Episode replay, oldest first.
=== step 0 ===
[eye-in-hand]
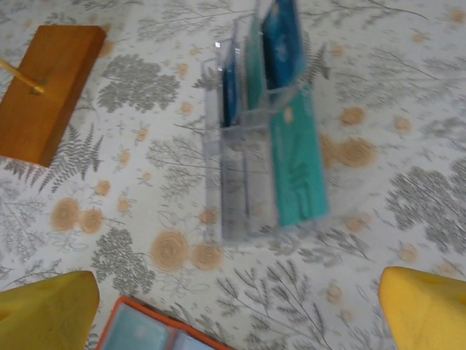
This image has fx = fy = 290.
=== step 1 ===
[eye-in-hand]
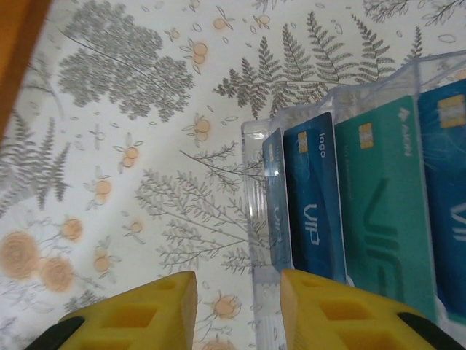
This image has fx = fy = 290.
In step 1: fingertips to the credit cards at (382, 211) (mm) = 69
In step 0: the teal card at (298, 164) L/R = right
